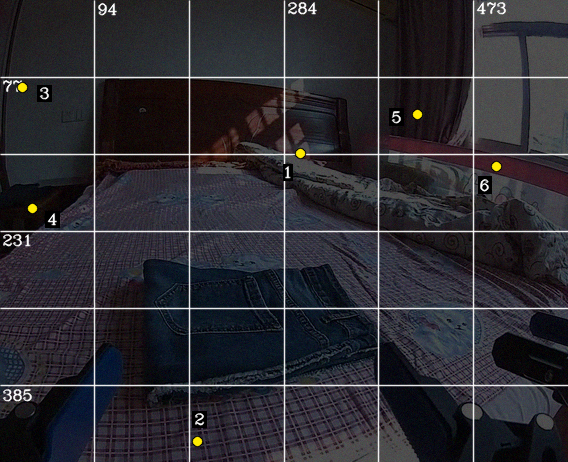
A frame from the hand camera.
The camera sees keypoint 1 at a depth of 85 inches.
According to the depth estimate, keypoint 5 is 89 inches from the camera.
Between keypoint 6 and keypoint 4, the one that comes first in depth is keypoint 4.
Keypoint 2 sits 8 inches from the camera.
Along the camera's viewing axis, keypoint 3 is 52 inches out.
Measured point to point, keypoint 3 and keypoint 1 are 80 inches apart.
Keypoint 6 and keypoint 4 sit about 83 inches from each other.
